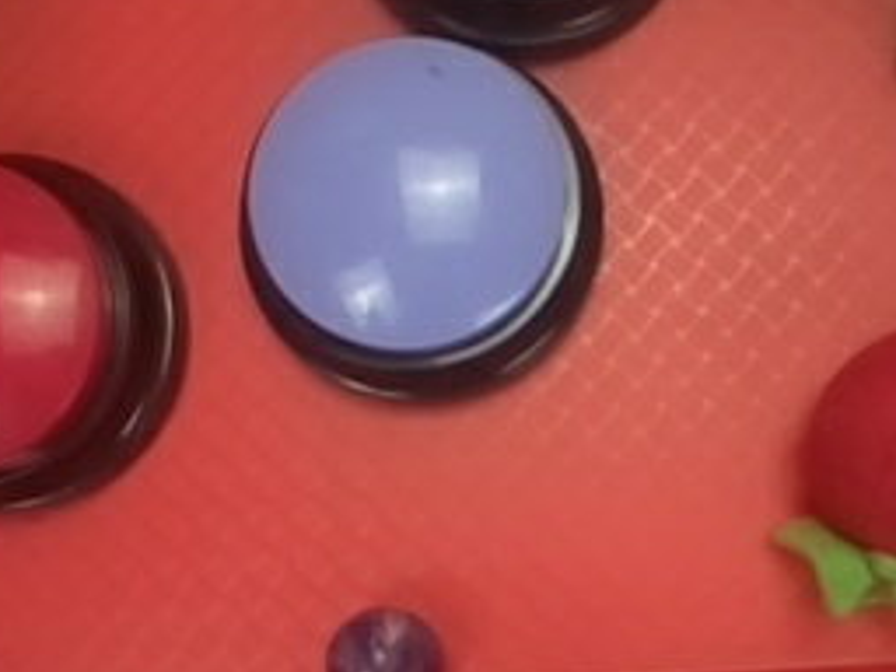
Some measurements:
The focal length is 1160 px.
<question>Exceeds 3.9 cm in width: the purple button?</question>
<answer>yes</answer>
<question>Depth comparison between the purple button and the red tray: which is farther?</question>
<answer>the red tray</answer>
